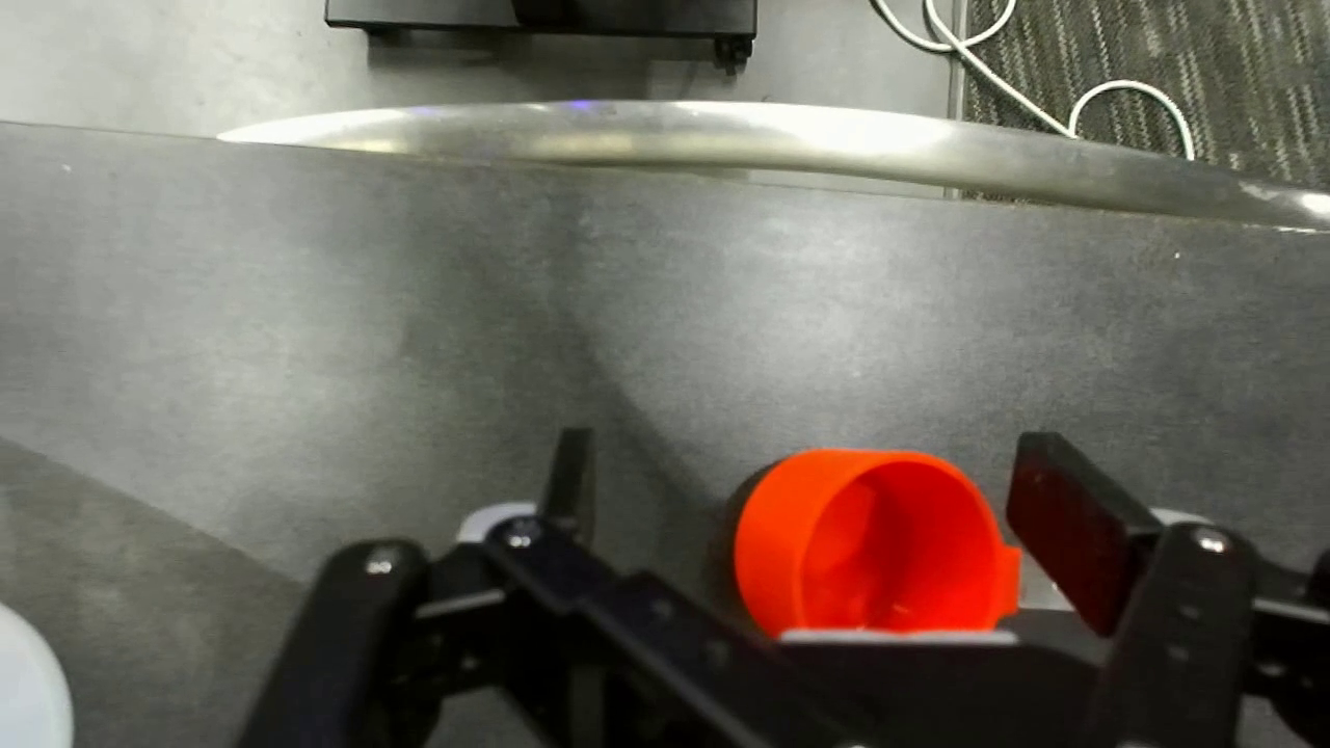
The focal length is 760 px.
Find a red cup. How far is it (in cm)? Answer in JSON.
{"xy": [870, 552], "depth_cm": 19.8}
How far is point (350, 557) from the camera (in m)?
0.104
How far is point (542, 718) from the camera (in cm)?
10.6
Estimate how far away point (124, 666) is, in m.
0.195
